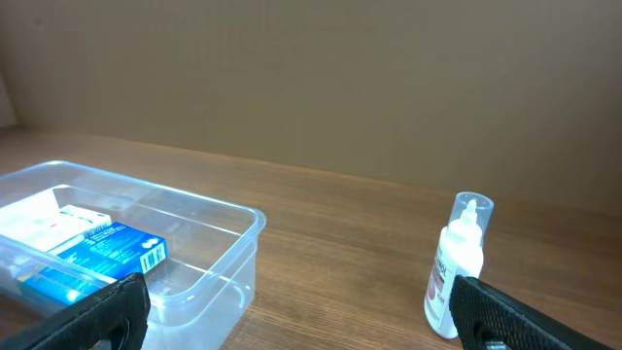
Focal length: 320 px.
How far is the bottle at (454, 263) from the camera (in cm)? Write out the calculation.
Physical span ≈ 3.8 cm
Edge pixels: (436, 259), (480, 270)
Span in pixels = √((480 − 436)² + (270 − 259)²) = 45 px
Depth = focal length × physical span / span in pixels = 320 × 3.8 / 45 = 27.0 cm
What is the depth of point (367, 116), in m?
0.59
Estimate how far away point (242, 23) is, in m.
0.59
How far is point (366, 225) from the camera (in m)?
0.48
